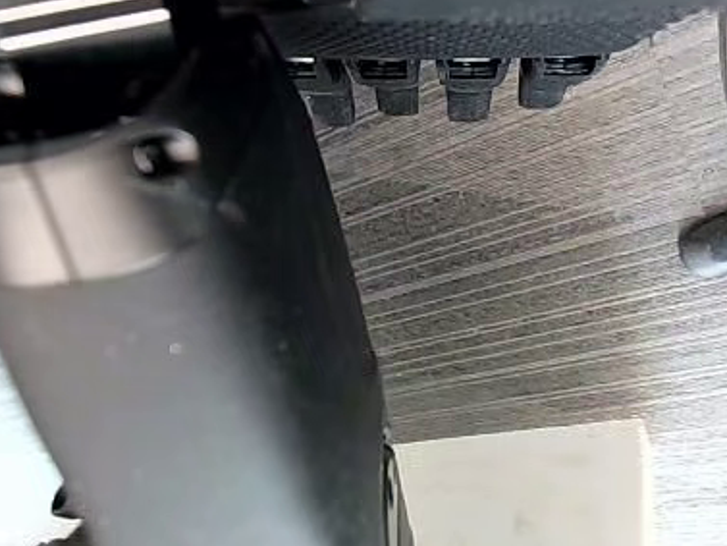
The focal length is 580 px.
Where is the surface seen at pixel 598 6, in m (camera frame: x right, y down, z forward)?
(0.025, -0.028, 0.057)

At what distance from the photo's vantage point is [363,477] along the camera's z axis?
78 millimetres

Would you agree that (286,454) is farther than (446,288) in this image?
No

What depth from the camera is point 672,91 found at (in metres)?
0.59

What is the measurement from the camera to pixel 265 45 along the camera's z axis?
0.06 meters

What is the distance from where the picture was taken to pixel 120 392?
0.181 ft

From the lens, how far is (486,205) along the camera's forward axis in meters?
0.74

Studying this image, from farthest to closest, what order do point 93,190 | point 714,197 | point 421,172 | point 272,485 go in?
1. point 421,172
2. point 714,197
3. point 272,485
4. point 93,190

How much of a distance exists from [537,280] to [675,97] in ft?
0.95

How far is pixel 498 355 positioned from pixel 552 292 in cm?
14.0

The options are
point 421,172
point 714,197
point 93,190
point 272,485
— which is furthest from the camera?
point 421,172

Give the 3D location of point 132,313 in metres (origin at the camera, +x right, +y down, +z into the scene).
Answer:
(-0.019, 0.003, 0.050)

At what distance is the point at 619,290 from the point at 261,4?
750 millimetres

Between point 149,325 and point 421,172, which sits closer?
point 149,325

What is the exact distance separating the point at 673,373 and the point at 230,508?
81.9 cm

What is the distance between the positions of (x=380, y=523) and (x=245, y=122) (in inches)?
2.34

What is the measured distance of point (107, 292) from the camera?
0.160ft

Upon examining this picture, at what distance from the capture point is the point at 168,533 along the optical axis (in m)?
0.07

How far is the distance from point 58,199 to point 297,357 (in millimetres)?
27

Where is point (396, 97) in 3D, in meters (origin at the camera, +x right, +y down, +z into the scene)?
(0.007, -0.036, 0.118)

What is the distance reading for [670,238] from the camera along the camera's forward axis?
66.5 centimetres

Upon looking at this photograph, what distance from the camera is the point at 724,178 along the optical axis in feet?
1.99

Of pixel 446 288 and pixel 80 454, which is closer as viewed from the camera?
pixel 80 454
